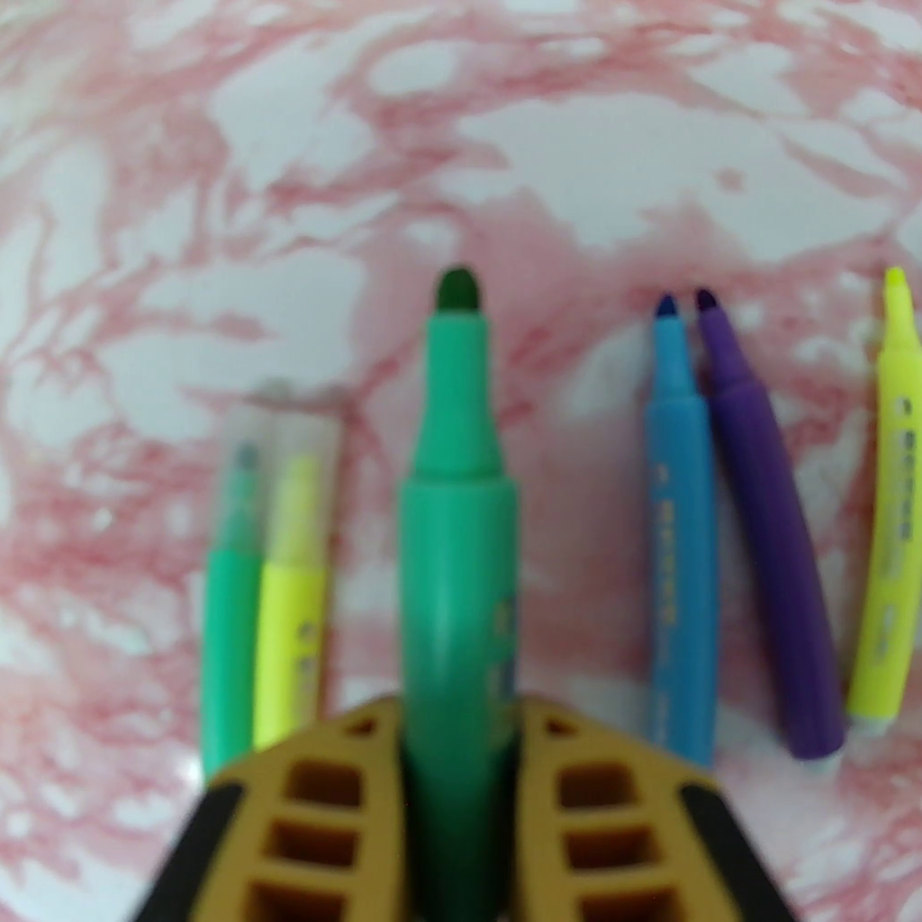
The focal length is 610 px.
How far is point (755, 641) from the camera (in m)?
0.12
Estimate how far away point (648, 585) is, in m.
0.13
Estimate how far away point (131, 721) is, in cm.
14.1
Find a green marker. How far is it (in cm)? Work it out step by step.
Position in the image: (457, 539)
Edges: (400, 594), (516, 594)
Size in pixels = 516 − 400 = 116 px
Real size ≈ 1.4 cm
Distance = focal length × real size ÷ size in pixels = 610 × 1.4 ÷ 116 = 7.4 cm
